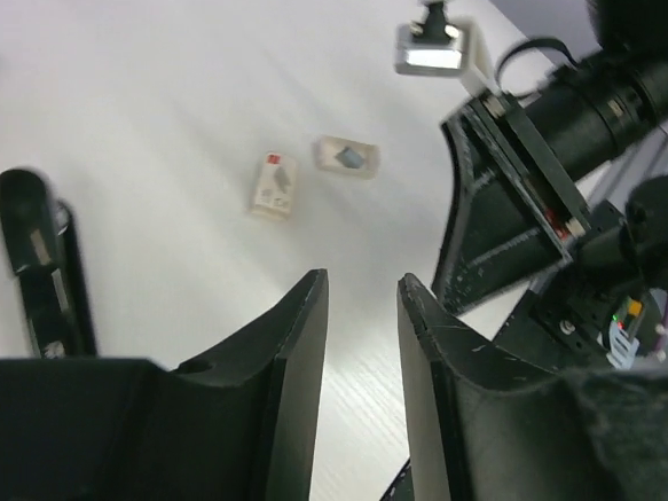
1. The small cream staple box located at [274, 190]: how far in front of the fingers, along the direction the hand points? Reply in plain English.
Roughly 0.177 m.
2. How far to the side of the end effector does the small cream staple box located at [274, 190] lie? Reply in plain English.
It comes to 0.071 m left.
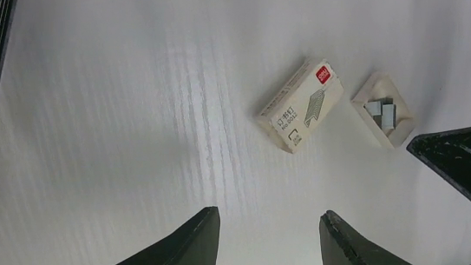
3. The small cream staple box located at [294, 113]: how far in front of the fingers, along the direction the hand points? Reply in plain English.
Roughly 0.076 m.
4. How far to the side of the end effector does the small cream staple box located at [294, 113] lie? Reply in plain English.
It comes to 0.015 m right.
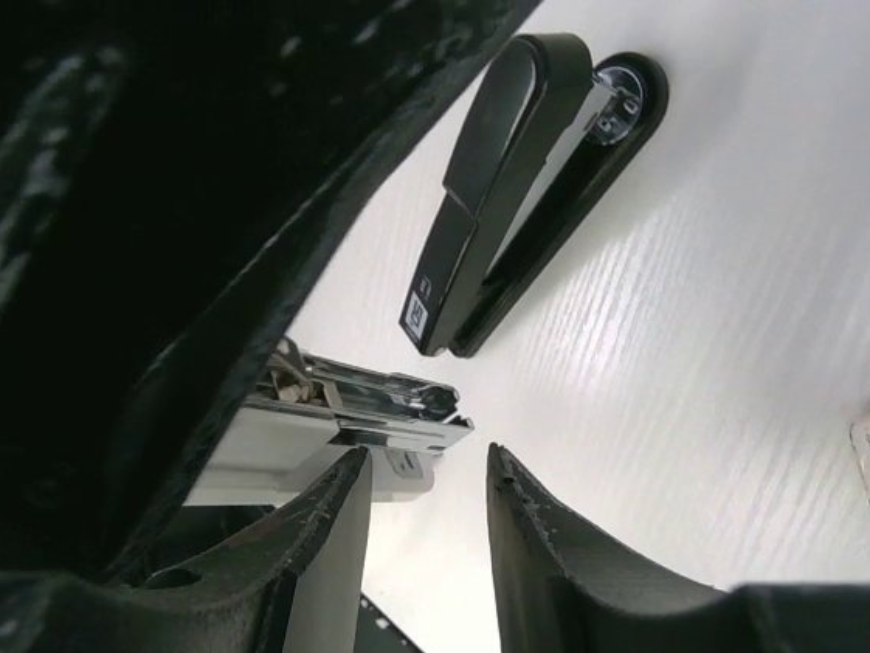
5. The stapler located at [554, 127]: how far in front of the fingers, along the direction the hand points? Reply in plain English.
Roughly 0.119 m.
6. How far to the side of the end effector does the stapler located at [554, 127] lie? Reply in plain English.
It comes to 0.043 m right.
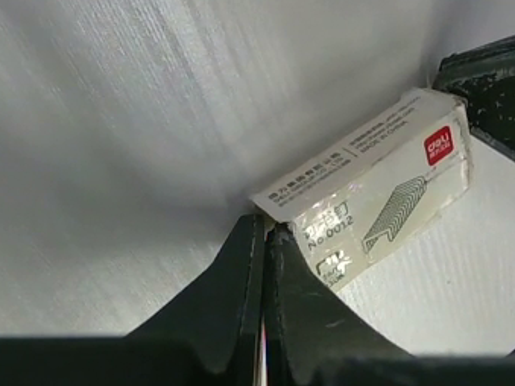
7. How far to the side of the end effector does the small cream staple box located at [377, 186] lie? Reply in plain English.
It comes to 0.027 m right.
